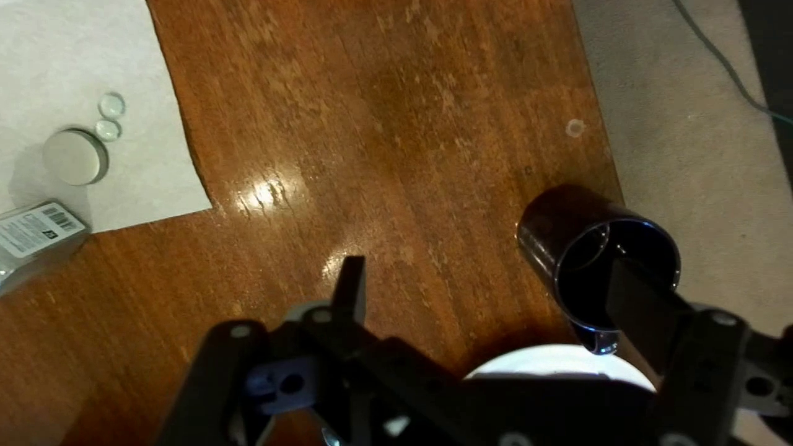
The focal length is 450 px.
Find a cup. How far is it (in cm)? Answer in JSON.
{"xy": [579, 231], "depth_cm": 29.1}
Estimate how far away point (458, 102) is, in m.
0.354
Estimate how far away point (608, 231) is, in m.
0.380
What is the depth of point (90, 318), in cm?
40.0
